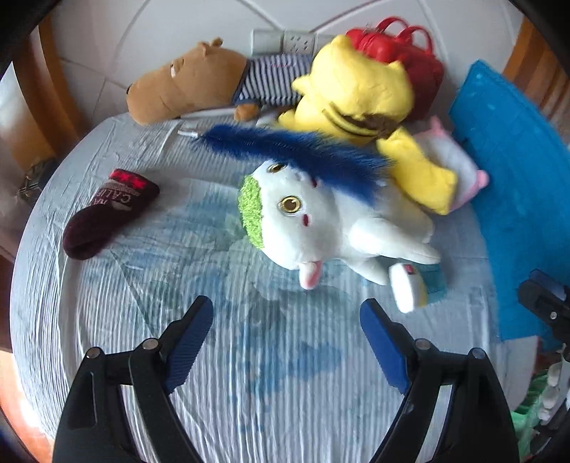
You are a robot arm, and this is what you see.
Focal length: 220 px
**What's the camera's distance to the yellow plush located at 360,103 in mm? Roughly is fine.**
The yellow plush located at 360,103 sits about 213 millimeters away.

**Depth estimate for the pale blue ribbed sheet located at 249,374, please. Give it in mm. Roughly is fine.**
Approximately 221 millimeters.

**If I'm looking through this camera, how far away is the dark sock located at 107,214 in mm? Roughly is fine.**
I'd estimate 253 millimeters.

